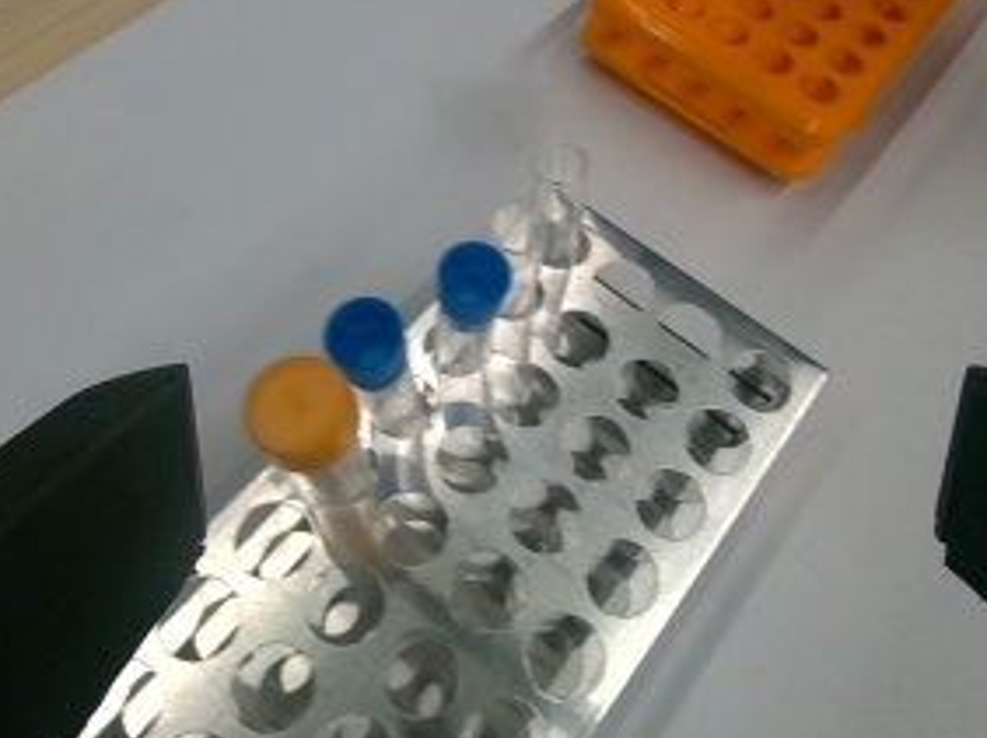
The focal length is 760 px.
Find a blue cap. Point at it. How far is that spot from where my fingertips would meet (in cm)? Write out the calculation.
Where the fingertips would meet: pixel (569, 383), depth ≈ 11.2 cm
Blue cap: pixel (470, 267), depth ≈ 16.5 cm
Forward = object depth − fingertip depth = 16.5 − 11.2 = 5.3 cm
Right of the fingertips ≈ -1.6 cm
Down from the fingertips ≈ -2.2 cm
Distance = √(forward² + right² + down²) = √(5.3² + (-1.6)² + (-2.2)²) = 6.0 cm
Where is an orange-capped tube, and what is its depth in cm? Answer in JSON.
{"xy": [302, 417], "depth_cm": 14.2}
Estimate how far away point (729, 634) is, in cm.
25.3
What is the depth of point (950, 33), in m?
0.401
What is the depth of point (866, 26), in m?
0.326
